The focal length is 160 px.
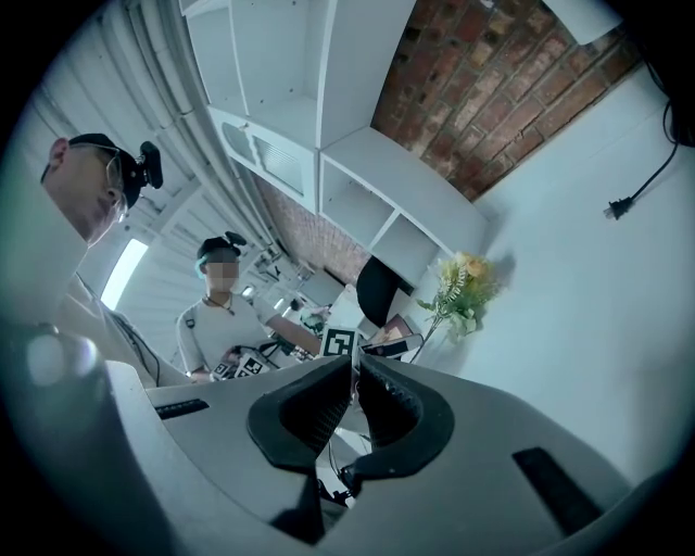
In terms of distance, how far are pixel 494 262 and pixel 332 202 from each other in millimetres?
557

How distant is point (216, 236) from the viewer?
1824 millimetres

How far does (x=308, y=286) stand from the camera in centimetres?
243.4

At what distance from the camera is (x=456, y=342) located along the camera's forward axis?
26.9 centimetres

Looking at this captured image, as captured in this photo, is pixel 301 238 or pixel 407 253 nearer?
pixel 407 253

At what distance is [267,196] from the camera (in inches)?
63.12

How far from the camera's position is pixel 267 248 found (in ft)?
8.37

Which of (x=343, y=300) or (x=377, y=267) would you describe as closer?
(x=377, y=267)

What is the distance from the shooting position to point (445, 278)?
0.29 metres

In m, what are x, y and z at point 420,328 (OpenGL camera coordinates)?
(0.184, -0.147, -0.421)

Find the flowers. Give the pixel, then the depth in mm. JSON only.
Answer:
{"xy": [462, 288], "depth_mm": 267}

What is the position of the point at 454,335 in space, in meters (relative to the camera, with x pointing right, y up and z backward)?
(0.202, -0.120, -0.288)

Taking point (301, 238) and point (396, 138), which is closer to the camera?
point (396, 138)

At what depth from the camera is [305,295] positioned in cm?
238.5

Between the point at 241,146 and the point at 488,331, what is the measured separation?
95.9cm

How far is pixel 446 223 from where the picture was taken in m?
0.37

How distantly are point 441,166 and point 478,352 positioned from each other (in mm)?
548

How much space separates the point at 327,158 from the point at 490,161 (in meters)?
0.46
